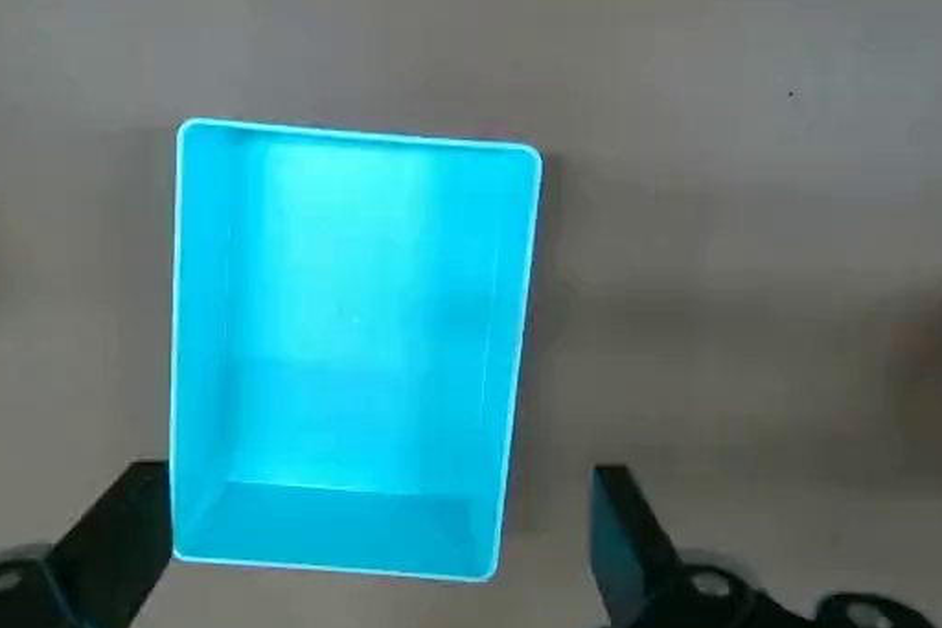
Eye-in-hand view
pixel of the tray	(199,347)
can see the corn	no
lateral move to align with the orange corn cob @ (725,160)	not in frame
